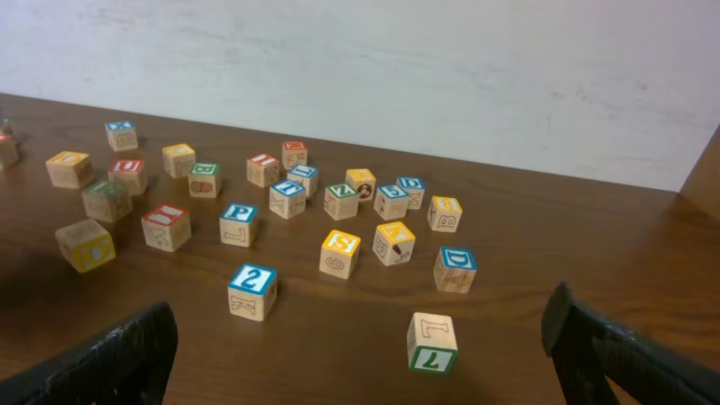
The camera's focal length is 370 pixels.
Query: How far forward of the tool tip is the cube @ (83, 237), along the tool axis? I need it in millimeters.
Result: 186 mm
Query: Do you know how far the fingertips are from the block @ (253, 281)? I need it in millimeters.
Result: 207 mm
Query: need to line the fingers up with the cube @ (83, 237), which way, left or right?
Result: Left
